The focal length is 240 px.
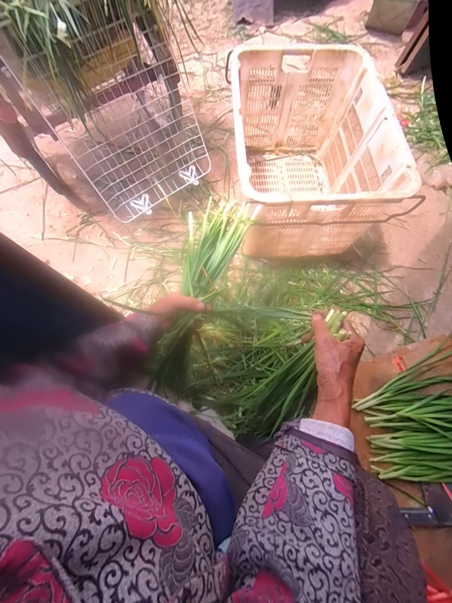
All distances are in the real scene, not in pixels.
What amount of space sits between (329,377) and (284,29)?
2400 mm

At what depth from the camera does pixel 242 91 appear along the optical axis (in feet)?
3.321

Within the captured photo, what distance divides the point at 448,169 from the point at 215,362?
148.4 centimetres

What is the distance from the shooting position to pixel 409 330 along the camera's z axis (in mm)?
921

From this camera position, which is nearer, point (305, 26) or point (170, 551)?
point (170, 551)

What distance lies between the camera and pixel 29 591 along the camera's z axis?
116mm

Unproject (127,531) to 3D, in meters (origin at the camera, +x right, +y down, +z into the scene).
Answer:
(-0.068, 0.159, 0.168)

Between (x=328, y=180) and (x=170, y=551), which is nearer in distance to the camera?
(x=170, y=551)

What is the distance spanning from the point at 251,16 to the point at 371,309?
7.245 feet

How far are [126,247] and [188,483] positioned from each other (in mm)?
965

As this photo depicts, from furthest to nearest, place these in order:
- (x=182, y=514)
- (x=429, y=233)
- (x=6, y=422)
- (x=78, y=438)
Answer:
(x=429, y=233), (x=182, y=514), (x=78, y=438), (x=6, y=422)

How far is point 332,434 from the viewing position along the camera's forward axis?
0.301 metres

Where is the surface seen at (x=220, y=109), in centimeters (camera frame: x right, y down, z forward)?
(-2.8, -105.7, 133.2)

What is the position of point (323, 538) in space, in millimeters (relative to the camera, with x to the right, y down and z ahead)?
(98, 239, 243)

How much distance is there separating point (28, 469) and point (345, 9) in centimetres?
295.0

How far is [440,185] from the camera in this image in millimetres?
1178

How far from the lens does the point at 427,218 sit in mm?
1123

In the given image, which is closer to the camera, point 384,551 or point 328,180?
point 384,551

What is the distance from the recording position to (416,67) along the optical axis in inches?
57.65

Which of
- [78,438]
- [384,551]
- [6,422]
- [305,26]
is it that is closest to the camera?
[6,422]

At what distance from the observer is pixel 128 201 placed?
36.05 inches

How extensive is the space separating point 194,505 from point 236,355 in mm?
497

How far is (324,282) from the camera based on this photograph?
3.140ft
